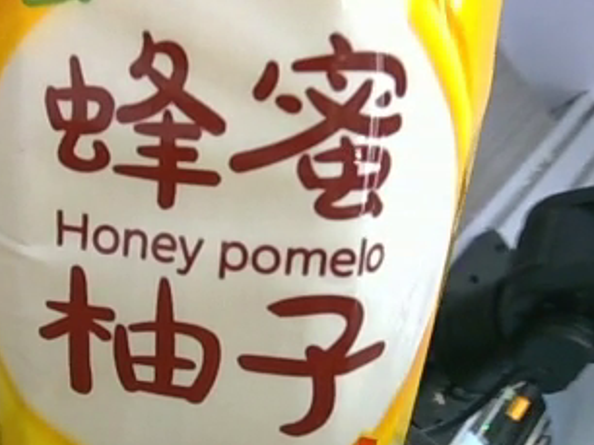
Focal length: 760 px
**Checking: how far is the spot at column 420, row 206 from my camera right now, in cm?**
7.5 centimetres.

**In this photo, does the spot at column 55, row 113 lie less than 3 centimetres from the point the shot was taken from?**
No.

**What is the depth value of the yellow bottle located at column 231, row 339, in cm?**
7.3 centimetres.

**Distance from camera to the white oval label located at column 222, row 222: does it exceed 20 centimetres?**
No.

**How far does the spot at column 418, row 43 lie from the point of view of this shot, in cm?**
7.0 centimetres.

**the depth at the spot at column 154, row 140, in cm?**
6.9 centimetres.

